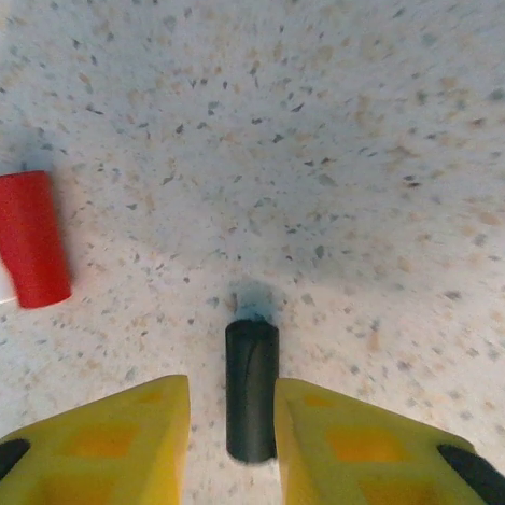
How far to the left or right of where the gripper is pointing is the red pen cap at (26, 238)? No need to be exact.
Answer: 2 inches left.
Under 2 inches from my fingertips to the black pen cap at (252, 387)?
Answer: yep
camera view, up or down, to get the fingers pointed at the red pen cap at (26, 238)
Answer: Up.
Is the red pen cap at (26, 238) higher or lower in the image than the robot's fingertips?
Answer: Higher.
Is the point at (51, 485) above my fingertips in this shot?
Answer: Nope.
